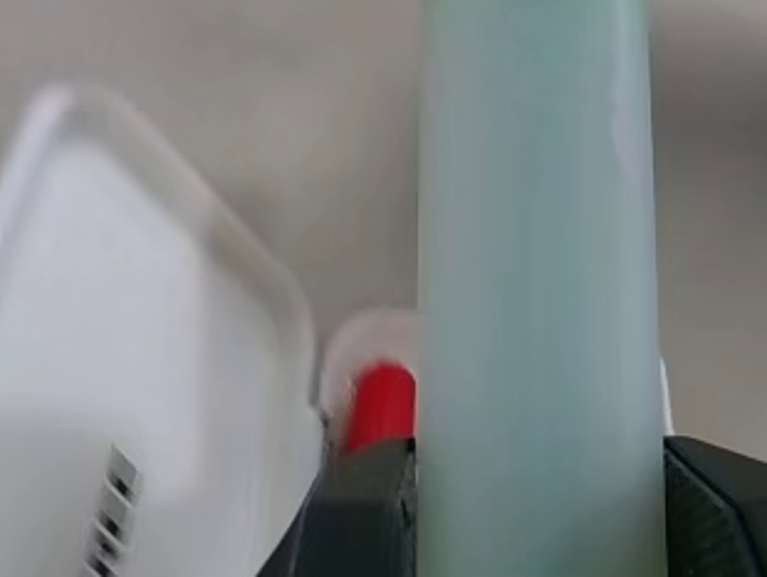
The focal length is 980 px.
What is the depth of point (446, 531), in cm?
9.2
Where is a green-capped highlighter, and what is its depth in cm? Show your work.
Location: (540, 399)
Edge pixels: (421, 229), (654, 229)
Apparent span = 654 - 421 = 233 px
Physical span ~ 2.3 cm
Distance = focal length * physical span / apparent span = 980 * 2.3 / 233 = 9.7 cm
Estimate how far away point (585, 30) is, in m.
0.097
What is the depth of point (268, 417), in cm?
22.7
